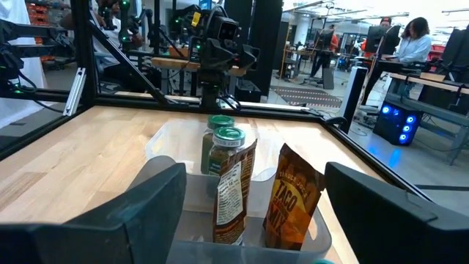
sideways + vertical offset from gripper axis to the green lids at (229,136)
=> Left 0.019 m, then down 0.063 m.
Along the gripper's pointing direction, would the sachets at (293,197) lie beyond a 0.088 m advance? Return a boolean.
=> True
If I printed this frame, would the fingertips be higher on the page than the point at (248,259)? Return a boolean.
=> True.
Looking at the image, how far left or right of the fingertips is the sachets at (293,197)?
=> Right 0.052 m.
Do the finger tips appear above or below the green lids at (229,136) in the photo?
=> Below.
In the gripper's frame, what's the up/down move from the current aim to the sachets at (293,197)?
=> Down 0.099 m.
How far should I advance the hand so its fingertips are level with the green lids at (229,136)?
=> 0.207 m.
